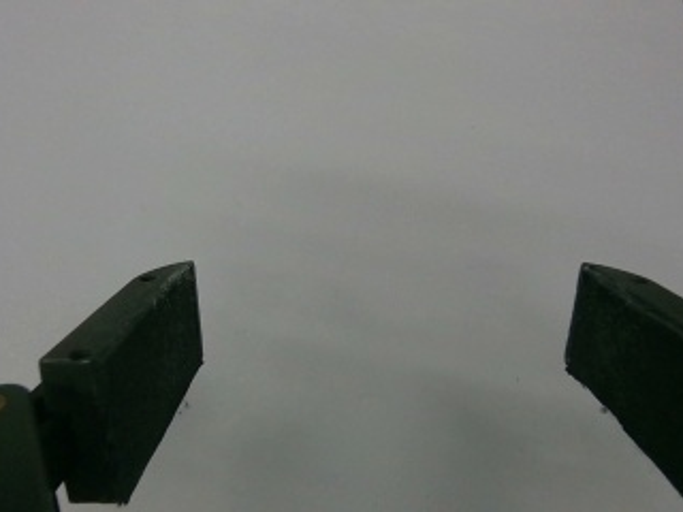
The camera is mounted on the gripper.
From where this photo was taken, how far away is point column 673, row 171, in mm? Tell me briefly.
178 mm from the camera.
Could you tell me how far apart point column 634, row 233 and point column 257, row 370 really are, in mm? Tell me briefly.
About 134 mm apart.
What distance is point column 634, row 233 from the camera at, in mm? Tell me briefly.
Estimated at 158 mm.
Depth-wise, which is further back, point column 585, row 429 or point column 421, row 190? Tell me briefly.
point column 421, row 190
